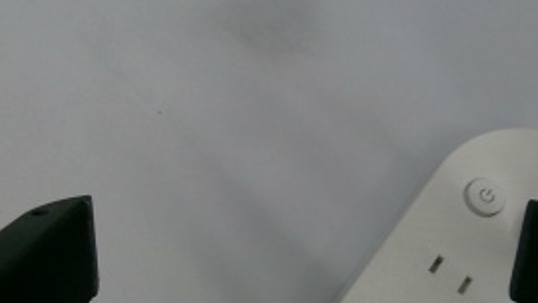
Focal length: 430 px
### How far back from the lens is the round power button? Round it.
About 7 in.

